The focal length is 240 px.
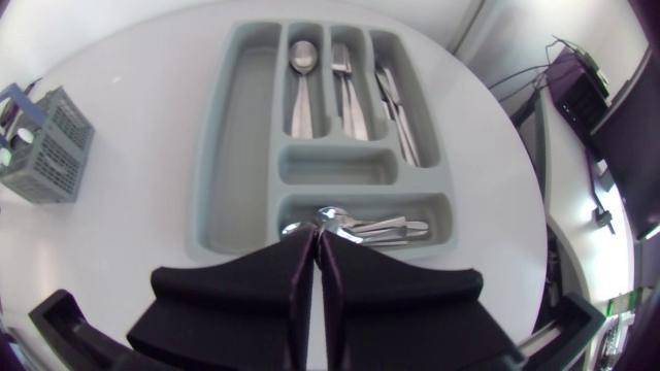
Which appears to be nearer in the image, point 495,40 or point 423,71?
point 423,71

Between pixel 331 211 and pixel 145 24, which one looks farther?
pixel 145 24

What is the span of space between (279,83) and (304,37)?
14.3 centimetres

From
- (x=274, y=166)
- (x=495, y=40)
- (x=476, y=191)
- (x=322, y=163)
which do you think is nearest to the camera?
(x=274, y=166)

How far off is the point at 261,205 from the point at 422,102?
0.797 feet

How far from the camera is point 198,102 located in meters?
0.301

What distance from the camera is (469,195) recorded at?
28.4cm

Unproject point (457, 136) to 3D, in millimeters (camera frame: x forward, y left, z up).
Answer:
(327, -219, 59)

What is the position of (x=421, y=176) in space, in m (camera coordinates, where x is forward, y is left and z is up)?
(0.239, -0.109, -0.003)

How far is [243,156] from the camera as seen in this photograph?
10.70 inches

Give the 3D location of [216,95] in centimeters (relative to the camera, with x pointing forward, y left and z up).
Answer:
(25.4, 12.7, 9.5)

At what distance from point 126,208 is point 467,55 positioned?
0.720 metres

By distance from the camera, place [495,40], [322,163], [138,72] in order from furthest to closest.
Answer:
[495,40] → [138,72] → [322,163]

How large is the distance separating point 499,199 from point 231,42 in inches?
18.63

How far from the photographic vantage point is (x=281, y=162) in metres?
0.237

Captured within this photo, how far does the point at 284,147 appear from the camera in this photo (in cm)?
23.3

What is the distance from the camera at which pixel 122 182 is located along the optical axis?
0.237 metres

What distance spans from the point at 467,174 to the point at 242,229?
12.27 inches

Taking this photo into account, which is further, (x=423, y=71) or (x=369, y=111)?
(x=423, y=71)

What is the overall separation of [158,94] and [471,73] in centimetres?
63.3

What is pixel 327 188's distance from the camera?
8.78 inches

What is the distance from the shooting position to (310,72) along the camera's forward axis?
0.340 meters

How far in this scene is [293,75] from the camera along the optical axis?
0.330 m
